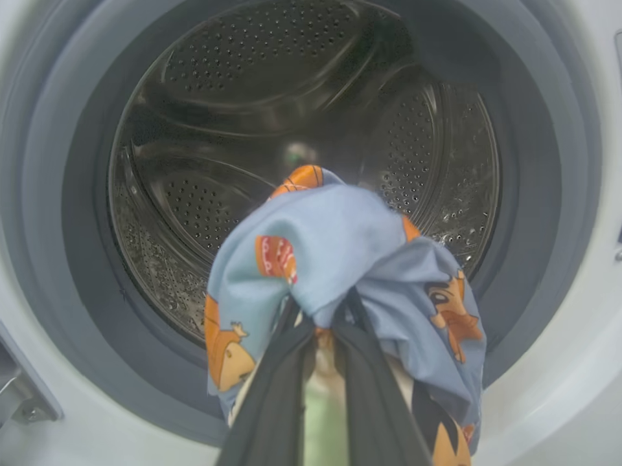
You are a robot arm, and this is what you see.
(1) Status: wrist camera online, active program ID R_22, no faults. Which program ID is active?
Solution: R_22
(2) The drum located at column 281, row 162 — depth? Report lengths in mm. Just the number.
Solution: 516
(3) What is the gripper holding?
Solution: A light blue patterned cloth
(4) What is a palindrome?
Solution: A palindrome is a word or phrase that reads the same forwards and backwards.
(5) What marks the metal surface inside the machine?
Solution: It has patches of many small round holes.
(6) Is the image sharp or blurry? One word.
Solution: Blurry
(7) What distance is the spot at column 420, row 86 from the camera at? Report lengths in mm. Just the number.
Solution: 500
